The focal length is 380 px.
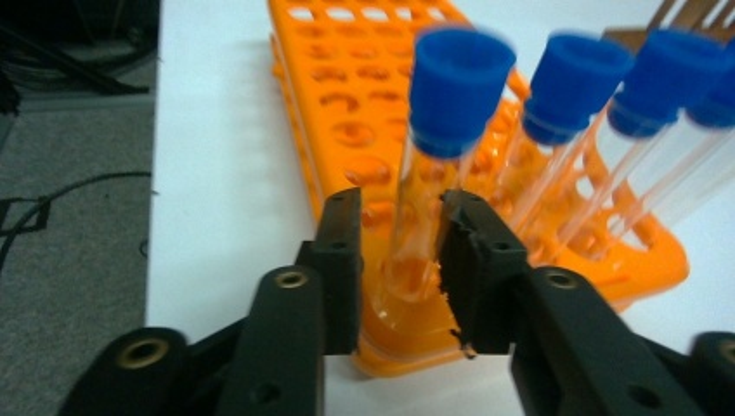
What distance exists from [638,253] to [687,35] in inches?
3.20

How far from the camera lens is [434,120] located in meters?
0.064

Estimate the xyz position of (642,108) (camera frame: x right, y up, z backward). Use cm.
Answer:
(6.0, 2.2, -8.2)

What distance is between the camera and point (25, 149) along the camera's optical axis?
39.41 inches

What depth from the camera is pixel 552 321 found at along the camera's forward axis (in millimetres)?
60

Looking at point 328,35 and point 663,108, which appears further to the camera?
point 328,35

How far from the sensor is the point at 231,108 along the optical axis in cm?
23.3

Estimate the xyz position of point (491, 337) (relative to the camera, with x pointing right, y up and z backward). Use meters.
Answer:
(0.026, -0.027, -0.080)

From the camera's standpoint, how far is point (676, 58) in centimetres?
7.3

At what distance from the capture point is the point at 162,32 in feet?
0.919

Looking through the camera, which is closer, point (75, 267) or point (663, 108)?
point (663, 108)

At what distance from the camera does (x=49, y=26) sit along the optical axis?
1070mm

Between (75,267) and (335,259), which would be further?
(75,267)

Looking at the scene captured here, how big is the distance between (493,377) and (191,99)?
22.6 centimetres

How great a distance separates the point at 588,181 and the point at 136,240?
0.980 m

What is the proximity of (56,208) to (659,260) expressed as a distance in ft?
3.770

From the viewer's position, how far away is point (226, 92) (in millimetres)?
243
